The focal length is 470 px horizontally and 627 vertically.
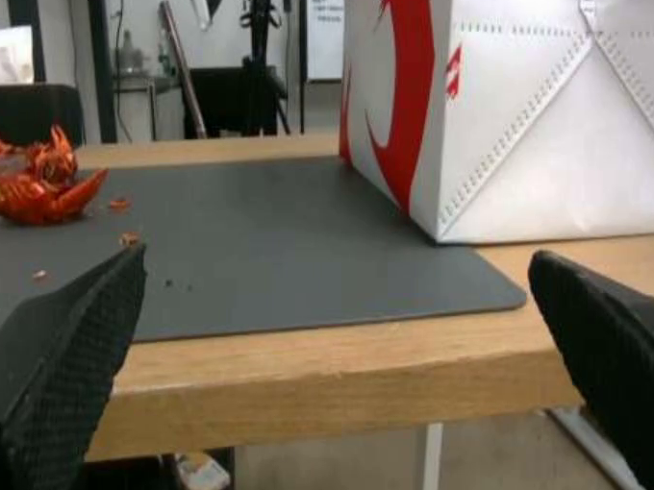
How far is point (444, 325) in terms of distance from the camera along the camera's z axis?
195 mm

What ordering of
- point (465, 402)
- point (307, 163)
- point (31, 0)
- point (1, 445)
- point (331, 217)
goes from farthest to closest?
point (31, 0), point (307, 163), point (331, 217), point (465, 402), point (1, 445)

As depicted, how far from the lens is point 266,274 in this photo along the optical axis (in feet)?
0.793

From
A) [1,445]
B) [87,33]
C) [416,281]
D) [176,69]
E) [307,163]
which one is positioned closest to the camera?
[1,445]

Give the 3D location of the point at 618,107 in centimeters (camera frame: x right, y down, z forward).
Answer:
(16.2, -5.8, 26.8)

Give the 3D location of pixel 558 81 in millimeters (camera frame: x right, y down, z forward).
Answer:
(126, -67, 262)

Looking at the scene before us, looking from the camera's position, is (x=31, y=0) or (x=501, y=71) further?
(x=31, y=0)

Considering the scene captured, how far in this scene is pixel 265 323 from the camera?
194 mm

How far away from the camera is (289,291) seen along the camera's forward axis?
0.222 meters

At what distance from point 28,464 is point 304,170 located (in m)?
0.434

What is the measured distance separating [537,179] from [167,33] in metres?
2.582

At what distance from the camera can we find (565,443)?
4.855ft

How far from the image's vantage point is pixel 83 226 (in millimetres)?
332

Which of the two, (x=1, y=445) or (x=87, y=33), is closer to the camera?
(x=1, y=445)

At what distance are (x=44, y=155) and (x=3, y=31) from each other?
32.4 centimetres

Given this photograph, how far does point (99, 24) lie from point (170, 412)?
1360 mm

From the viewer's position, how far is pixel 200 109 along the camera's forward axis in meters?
2.749

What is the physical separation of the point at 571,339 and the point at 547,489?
1.408 metres

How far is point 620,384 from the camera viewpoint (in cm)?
9.3

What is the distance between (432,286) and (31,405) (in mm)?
180

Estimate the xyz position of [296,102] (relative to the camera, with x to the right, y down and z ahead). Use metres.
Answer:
(-0.178, -0.611, 2.661)

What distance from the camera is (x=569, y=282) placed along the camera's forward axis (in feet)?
0.354

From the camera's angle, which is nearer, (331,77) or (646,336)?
(646,336)
